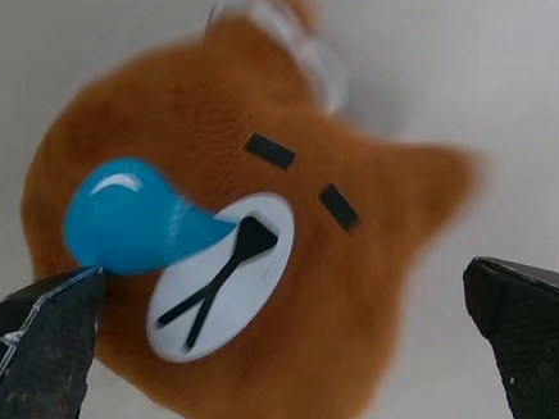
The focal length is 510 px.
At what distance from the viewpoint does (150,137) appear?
0.355 feet

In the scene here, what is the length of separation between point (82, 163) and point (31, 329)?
0.050m

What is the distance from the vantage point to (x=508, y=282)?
0.092 meters

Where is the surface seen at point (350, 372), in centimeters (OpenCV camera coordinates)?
(1.6, 3.6, 11.3)

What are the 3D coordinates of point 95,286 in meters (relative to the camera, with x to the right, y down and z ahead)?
(-0.037, 0.016, 0.099)

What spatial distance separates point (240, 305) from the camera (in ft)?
0.339

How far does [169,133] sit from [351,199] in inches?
1.73

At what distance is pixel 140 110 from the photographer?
10.9 centimetres

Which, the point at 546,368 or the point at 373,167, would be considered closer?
the point at 546,368

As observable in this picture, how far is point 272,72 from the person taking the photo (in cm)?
12.6

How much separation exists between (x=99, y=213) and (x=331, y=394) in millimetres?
64

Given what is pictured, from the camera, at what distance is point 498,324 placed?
0.314ft

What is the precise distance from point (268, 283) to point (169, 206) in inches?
1.02

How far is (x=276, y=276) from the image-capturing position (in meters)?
0.104

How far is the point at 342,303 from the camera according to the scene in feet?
0.373

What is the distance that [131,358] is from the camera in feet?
0.340

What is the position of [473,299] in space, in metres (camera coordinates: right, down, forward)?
(0.039, 0.018, 0.104)

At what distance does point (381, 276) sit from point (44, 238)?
77 millimetres
